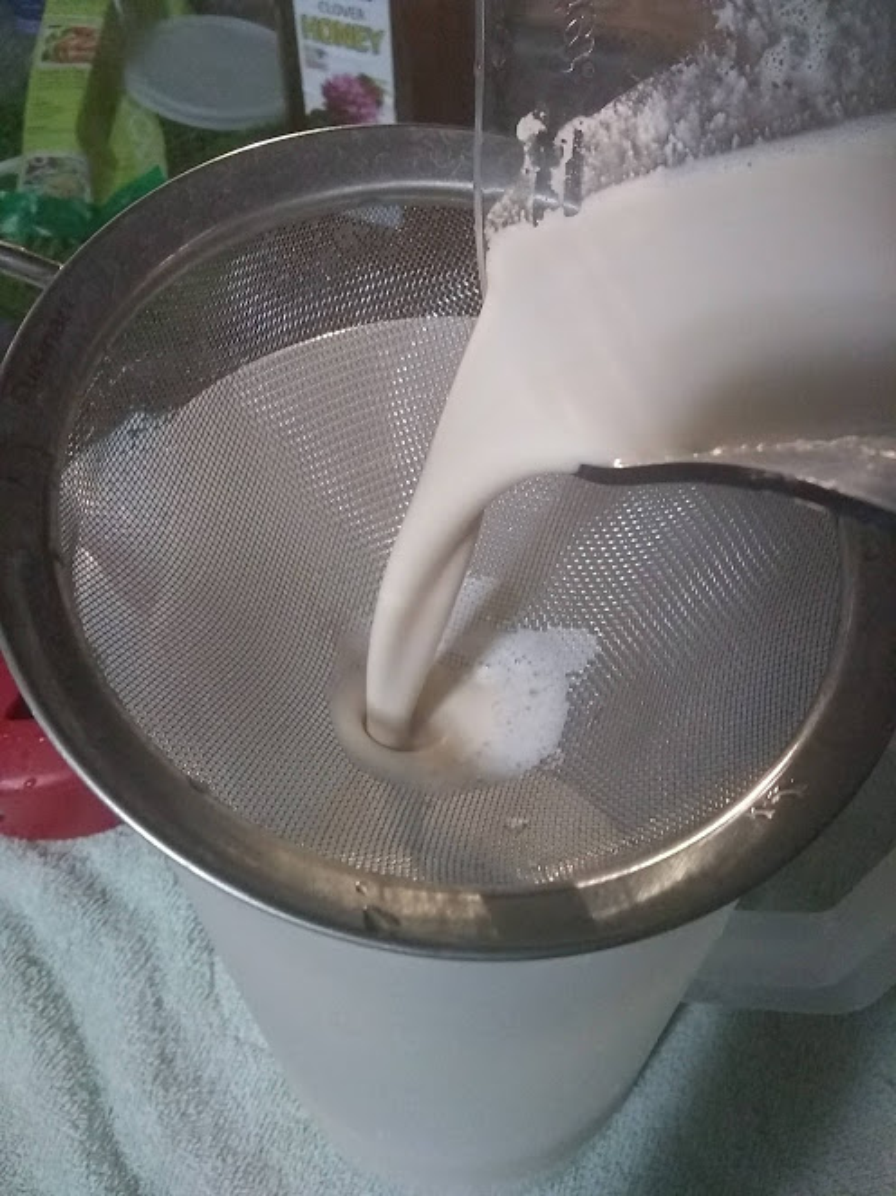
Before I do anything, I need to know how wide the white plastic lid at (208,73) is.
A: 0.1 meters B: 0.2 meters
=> A
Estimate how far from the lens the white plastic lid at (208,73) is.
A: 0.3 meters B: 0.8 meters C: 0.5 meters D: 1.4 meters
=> D
